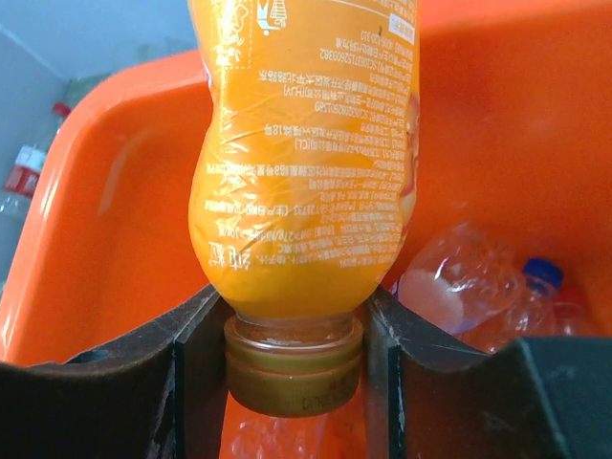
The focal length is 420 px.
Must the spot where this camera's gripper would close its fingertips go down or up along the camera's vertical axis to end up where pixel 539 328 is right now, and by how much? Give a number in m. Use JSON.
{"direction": "down", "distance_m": 0.049}

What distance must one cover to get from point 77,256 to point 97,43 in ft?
2.483

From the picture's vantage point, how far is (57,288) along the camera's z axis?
0.584 ft

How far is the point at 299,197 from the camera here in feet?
0.306

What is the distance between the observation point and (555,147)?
17.1cm

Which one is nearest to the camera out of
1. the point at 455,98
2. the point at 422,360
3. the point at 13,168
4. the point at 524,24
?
the point at 422,360

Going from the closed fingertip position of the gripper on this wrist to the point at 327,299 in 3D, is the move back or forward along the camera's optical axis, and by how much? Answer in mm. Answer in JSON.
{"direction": "back", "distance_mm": 49}

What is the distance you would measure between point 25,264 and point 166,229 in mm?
68

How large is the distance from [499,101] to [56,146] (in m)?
0.191

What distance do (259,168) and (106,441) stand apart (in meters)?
0.059

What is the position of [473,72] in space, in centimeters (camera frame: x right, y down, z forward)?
(5.9, -5.5, 14.2)

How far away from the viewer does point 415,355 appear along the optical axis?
0.235 ft

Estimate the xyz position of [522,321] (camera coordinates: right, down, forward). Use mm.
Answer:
(144, 61, 271)

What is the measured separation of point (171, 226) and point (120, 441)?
177mm

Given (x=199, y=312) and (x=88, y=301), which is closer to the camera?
(x=199, y=312)

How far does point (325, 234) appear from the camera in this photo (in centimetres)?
9.5

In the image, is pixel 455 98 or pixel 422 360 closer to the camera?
pixel 422 360

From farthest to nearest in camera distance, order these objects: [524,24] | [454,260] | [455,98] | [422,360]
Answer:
[454,260], [455,98], [524,24], [422,360]

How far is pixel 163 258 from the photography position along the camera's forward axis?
0.738 ft

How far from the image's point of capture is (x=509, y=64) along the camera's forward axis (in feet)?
0.448

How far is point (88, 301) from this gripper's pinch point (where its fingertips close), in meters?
0.105

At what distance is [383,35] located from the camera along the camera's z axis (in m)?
0.100

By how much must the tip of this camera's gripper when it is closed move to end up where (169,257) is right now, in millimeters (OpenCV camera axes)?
(-72, -3, 79)

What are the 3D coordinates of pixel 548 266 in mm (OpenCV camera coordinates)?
(171, 26, 287)

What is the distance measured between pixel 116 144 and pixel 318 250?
0.479 feet

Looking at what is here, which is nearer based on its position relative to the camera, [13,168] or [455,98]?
[455,98]

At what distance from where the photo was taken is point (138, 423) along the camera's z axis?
62 millimetres
